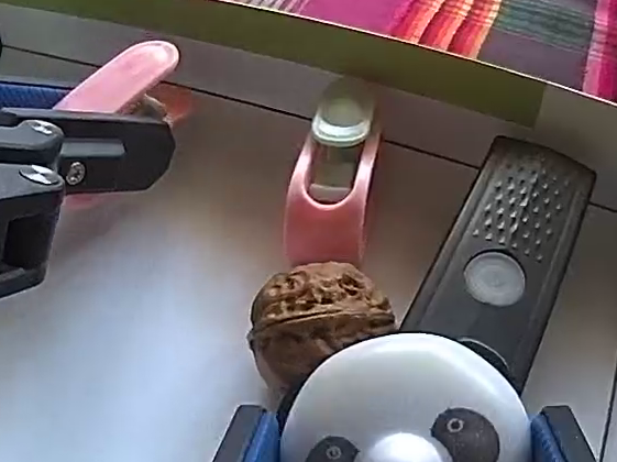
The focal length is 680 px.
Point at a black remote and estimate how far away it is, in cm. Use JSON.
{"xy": [489, 287], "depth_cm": 13.6}
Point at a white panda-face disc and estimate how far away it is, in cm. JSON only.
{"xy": [404, 447], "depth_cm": 10.6}
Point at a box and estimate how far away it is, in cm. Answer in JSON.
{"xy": [19, 431], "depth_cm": 13.0}
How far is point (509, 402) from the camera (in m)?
0.11
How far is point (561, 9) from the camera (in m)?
0.24
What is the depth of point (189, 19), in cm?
17.4
